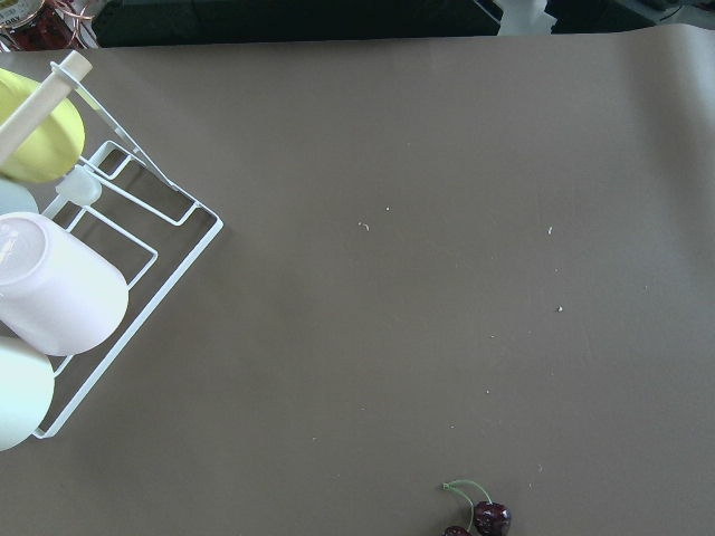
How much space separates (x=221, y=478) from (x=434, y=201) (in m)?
0.295

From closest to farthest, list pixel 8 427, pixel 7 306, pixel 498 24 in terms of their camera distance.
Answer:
pixel 7 306 < pixel 8 427 < pixel 498 24

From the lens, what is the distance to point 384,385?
1.419ft

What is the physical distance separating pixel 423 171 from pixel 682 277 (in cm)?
24.7

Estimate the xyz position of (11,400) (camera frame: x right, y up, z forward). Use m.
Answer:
(-0.210, -0.078, 0.313)

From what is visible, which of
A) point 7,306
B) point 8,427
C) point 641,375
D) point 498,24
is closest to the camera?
point 7,306

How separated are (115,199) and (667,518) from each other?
53.6cm

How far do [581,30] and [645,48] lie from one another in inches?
3.34

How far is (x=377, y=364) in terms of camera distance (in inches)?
17.18

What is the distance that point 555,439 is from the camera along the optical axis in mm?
425

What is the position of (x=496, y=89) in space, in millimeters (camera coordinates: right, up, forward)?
(133, 174, 499)

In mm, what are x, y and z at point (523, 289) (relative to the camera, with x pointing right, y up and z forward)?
(144, -16, 454)

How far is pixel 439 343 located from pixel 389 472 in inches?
4.43

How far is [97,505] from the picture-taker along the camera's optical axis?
1.338ft

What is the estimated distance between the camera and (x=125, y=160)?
18.34 inches

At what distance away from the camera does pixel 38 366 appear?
33.9 centimetres

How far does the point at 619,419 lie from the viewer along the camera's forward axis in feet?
1.409

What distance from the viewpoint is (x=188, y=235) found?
46.0 cm

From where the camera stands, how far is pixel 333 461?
16.47 inches

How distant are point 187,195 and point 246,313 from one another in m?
0.119

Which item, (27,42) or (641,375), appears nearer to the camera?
(641,375)

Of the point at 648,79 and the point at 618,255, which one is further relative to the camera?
the point at 648,79

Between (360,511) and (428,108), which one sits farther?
(428,108)
